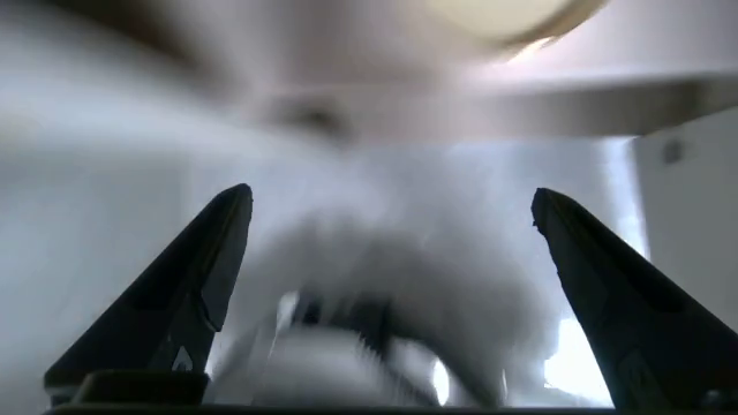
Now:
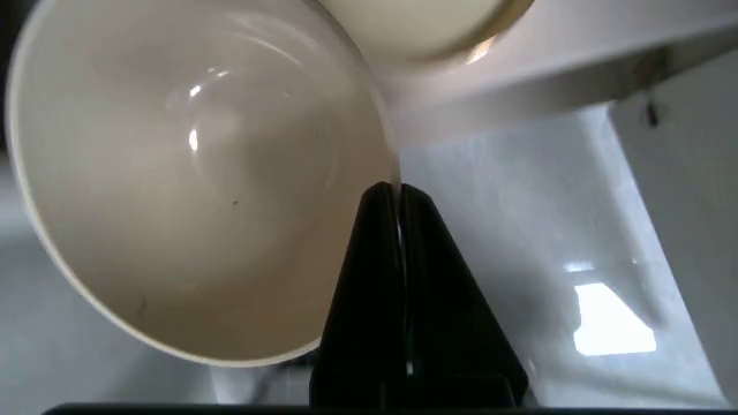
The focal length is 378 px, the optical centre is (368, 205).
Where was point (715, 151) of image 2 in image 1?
[722, 192]
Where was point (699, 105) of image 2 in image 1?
[716, 147]
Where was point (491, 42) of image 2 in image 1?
[542, 44]
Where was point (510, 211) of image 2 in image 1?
[515, 222]
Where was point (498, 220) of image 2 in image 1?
[502, 228]
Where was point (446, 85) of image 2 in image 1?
[495, 75]
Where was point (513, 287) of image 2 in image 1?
[503, 294]
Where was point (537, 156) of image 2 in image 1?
[553, 175]
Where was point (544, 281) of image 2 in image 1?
[534, 295]
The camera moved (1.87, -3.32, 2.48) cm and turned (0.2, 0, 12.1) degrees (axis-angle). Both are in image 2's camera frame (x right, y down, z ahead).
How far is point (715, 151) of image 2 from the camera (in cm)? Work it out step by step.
Same point in image 1: (722, 192)
Lens distortion: small
Corrected for the turn = (722, 192) rotated by (-0.2, 0, -12.1) degrees = (711, 119)
Parallax in y = 119 - 151 = -32 px
Pixels from centre = 119 - 205 = -86 px
Depth = (focal length · move down - pixels from centre · move ahead) / parallax = (378 · (-3.32) - (-86) · 2.48) / (-32) = (-1254.96 - (-213.28)) / (-32) = -1041.68 / (-32) = 32.6 cm
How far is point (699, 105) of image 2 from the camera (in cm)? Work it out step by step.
Same point in image 1: (716, 147)
Lens distortion: small
Corrected for the turn = (716, 147) rotated by (-0.2, 0, -12.1) degrees = (696, 77)
Parallax in y = 77 - 105 = -28 px
Pixels from centre = 77 - 205 = -128 px
Depth = (focal length · move down - pixels from centre · move ahead) / parallax = (378 · (-3.32) - (-128) · 2.48) / (-28) = (-1254.96 - (-317.44)) / (-28) = -937.52 / (-28) = 33.5 cm
